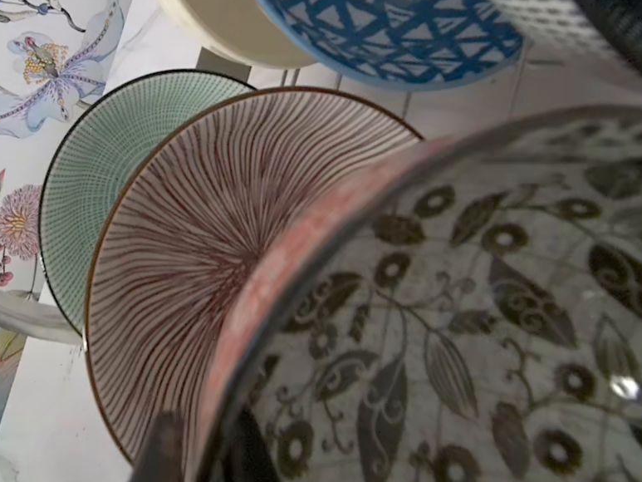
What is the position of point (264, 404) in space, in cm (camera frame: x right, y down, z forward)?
(-1.2, 2.9, 11.8)

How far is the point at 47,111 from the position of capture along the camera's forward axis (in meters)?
0.633

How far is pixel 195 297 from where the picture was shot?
0.169 meters

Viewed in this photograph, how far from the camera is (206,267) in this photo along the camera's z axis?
16.9 centimetres

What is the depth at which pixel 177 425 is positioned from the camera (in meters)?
0.093

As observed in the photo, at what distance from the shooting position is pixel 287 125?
0.504 feet

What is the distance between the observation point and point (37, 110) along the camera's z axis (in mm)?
625

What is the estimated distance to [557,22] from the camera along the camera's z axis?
94 mm

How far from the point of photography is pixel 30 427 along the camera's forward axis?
1.839 ft

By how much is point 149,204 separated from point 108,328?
1.27 inches

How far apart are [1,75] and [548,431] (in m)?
0.649

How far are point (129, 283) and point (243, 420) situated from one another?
2.79 inches

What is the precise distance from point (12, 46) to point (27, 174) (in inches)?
5.95

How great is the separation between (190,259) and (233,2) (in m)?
0.090

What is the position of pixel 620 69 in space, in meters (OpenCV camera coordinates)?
(0.044, -0.025, 0.094)

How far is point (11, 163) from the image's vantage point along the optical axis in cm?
62.6

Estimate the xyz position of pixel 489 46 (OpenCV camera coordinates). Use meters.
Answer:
(0.049, -0.055, 0.172)
